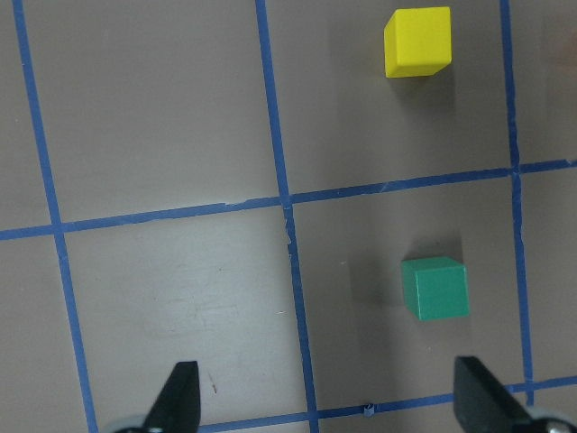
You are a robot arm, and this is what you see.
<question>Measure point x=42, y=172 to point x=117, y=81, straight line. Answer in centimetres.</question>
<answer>Estimated: 12.1cm.</answer>
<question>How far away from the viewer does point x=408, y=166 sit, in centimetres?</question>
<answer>43.4cm from the camera.</answer>
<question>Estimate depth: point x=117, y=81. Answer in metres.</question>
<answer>It's 0.420m away.</answer>
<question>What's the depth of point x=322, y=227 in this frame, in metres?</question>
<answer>0.438m.</answer>
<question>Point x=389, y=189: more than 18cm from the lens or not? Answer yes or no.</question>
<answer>Yes</answer>
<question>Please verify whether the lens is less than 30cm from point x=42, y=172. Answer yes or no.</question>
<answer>No</answer>
